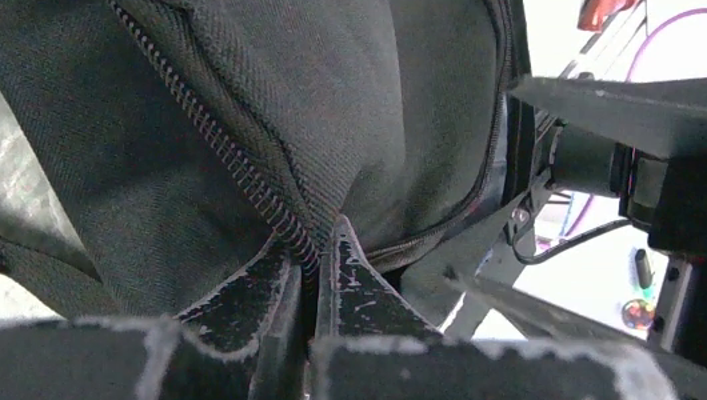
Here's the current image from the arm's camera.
Which has the larger depth value, the point at (648, 138) or the point at (470, 18)? Answer in a sentence. Of the two, the point at (648, 138) and the point at (470, 18), the farther is the point at (470, 18).
Check whether the point at (76, 91) lies at a greater depth than the point at (270, 300). Yes
Estimate the camera's range to the point at (672, 114). A rough figure will do. Answer in a sentence. From the lens, the point at (672, 114) is about 0.19m away.
